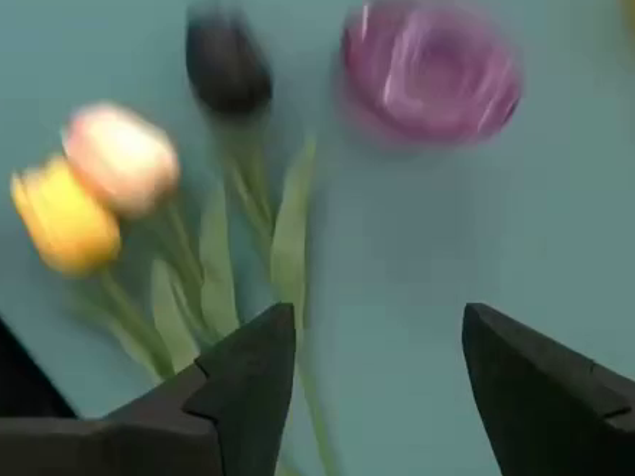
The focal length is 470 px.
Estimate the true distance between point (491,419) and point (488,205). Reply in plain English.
Between point (491,419) and point (488,205), the distance is 0.175 m.
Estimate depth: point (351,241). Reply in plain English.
The distance from the camera to point (351,241) is 0.245 m.
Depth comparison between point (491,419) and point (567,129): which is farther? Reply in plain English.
When point (491,419) and point (567,129) are compared by camera distance, the farther is point (567,129).
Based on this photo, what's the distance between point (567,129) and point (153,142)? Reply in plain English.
The segment joining point (567,129) and point (153,142) has a length of 0.206 m.
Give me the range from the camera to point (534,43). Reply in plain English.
The estimated depth of point (534,43) from the camera is 0.229 m.
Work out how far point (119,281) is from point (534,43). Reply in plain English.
The vector from point (119,281) to point (534,43) has a length of 0.241 m.
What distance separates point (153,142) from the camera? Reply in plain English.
The distance from the camera to point (153,142) comes out to 0.215 m.
